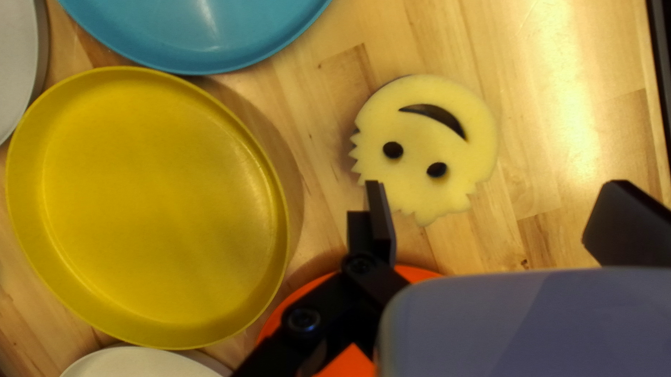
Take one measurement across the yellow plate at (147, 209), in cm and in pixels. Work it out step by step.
Actual span ≈ 25.0 cm
Edges: (45, 91), (250, 324)
Span in the image = √((250 − 45)² + (324 − 91)²) = 310 px
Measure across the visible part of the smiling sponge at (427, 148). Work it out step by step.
Actual span ≈ 9.8 cm
Edges: (362, 107), (481, 182)
Span in the image = √((481 − 362)² + (182 − 107)²) = 141 px
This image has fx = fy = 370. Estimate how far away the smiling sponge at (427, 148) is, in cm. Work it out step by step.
Distance from the camera = focal length × actual span ÷ span in the image = 370 × 9.8 ÷ 141 = 25.7 cm
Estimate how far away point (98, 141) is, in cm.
32.0
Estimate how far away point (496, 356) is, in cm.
6.3
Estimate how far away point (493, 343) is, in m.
0.065
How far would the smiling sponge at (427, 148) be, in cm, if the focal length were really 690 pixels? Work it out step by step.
Distance from the camera = focal length × actual span ÷ span in the image = 690 × 9.8 ÷ 141 = 48.0 cm
